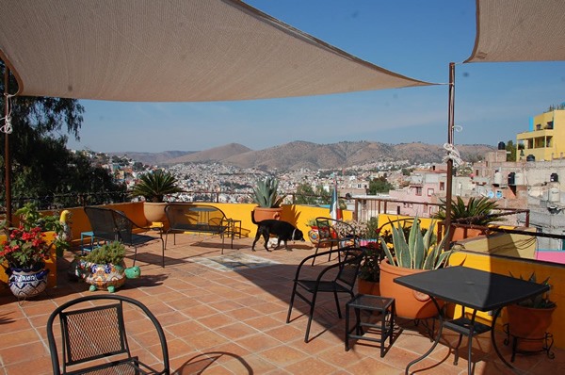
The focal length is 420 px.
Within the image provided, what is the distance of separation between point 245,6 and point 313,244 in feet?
19.4

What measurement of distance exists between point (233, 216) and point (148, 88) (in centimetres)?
490

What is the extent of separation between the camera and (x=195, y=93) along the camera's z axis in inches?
186

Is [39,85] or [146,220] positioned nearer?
[39,85]

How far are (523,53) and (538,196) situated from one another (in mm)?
28947

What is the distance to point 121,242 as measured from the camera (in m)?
5.14

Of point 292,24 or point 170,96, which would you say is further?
point 170,96

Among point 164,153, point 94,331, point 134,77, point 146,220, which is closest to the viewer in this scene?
point 94,331

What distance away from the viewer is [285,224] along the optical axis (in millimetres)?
7199

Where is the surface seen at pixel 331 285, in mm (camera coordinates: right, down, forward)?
(404, 805, 3459)

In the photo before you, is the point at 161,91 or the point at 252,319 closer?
the point at 252,319

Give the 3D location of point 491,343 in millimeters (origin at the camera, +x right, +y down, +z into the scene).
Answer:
(1606, 1200, 3258)

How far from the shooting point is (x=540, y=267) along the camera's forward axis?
330 centimetres

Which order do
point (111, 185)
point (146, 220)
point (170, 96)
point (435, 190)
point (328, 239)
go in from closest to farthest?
1. point (170, 96)
2. point (328, 239)
3. point (146, 220)
4. point (111, 185)
5. point (435, 190)

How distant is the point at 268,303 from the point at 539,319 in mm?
2276

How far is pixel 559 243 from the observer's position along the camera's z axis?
1523 cm

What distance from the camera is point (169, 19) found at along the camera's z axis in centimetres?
279

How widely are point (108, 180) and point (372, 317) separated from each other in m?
12.6

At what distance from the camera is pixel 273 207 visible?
8328mm

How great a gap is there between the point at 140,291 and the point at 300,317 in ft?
5.91

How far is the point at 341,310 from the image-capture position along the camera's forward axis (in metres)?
3.98

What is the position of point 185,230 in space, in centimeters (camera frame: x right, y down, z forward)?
(-148, 66, 650)

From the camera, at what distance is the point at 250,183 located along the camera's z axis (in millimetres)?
8586
